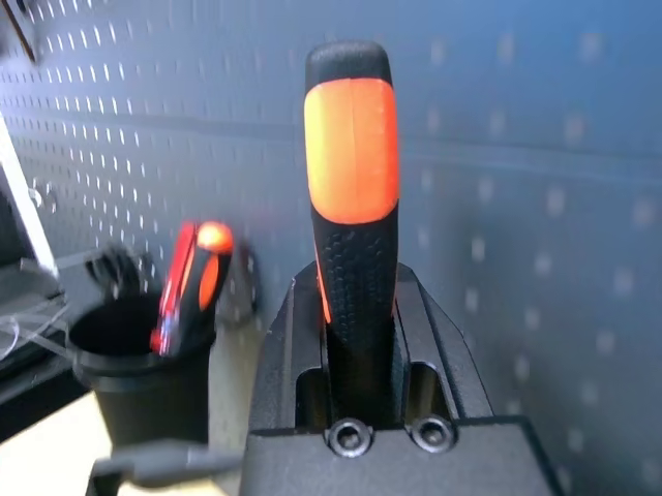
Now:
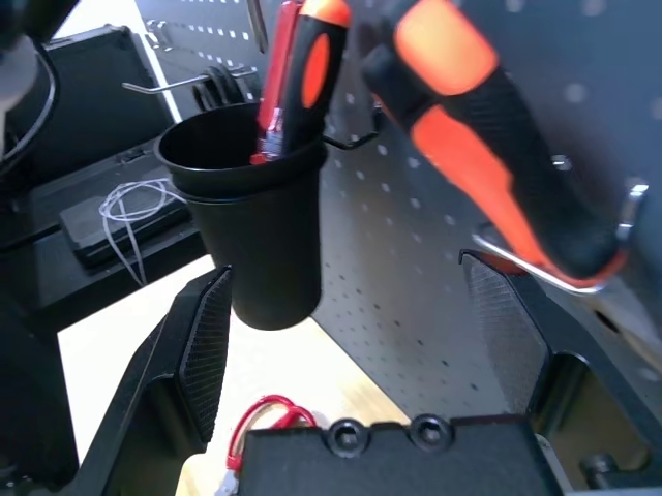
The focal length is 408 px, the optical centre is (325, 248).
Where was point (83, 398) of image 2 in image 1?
out of view
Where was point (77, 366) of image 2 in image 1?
out of view
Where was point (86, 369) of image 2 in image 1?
out of view
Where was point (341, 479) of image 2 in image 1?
on the gripper
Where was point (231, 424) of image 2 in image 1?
out of view
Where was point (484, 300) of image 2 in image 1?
hidden
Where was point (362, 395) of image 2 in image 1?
out of view
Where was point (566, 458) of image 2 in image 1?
on the gripper
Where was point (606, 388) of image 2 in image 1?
on the gripper
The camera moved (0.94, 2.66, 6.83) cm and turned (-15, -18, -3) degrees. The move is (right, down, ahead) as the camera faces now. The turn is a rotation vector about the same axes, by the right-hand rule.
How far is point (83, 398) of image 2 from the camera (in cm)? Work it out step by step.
In image 1: out of view, so can't triangulate
Depth by eye ≈ 47.9 cm
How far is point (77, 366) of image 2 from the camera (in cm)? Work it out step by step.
In image 1: out of view, so can't triangulate
Depth by eye ≈ 51.8 cm
